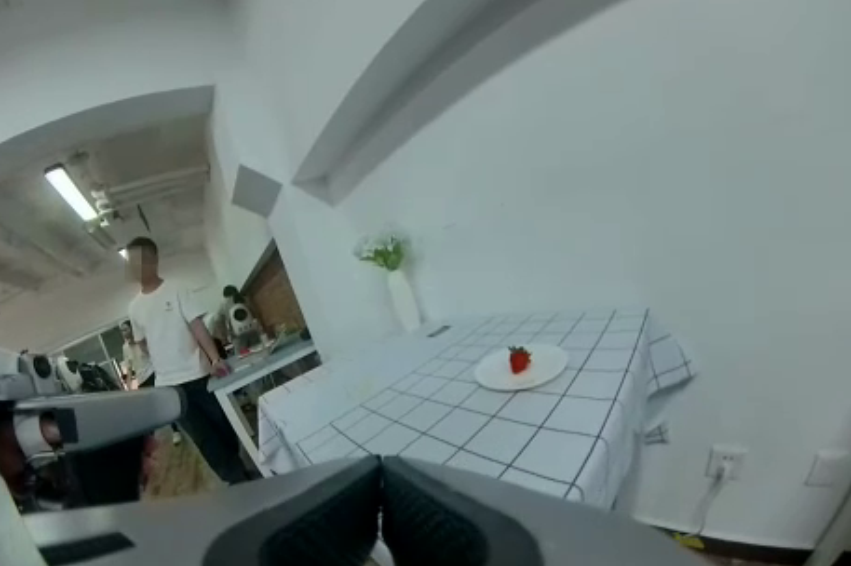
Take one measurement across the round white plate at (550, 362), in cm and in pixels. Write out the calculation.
Actual size: about 14.7 cm
Edges: (475, 375), (567, 360)
Size in pixels = sqrt((567 - 475)^2 + (375 - 360)^2) = 93 px
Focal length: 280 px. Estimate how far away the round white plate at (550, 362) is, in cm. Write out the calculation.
Depth = focal length * actual size / size in pixels = 280 * 14.7 / 93 = 44.3 cm
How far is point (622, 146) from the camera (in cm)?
36.7
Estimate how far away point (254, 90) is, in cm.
93.1
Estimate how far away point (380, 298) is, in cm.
110.3
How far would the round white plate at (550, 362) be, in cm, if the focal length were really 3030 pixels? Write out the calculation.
Depth = focal length * actual size / size in pixels = 3030 * 14.7 / 93 = 478.9 cm
